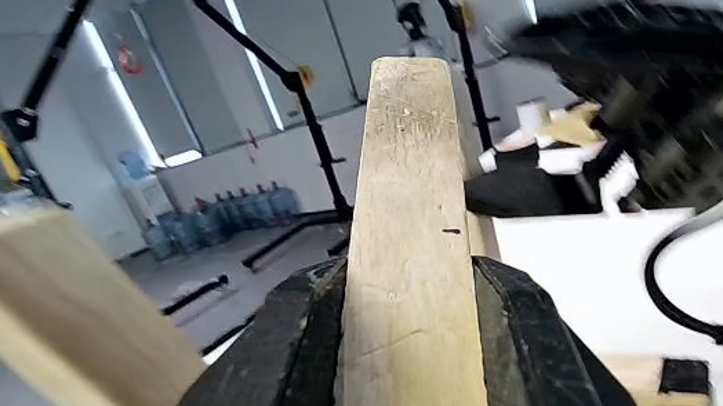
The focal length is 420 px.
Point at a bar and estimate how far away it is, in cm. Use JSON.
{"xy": [413, 189], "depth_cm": 11.1}
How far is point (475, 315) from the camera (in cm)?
8.8
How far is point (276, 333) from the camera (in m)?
0.07
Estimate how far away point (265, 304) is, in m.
0.07
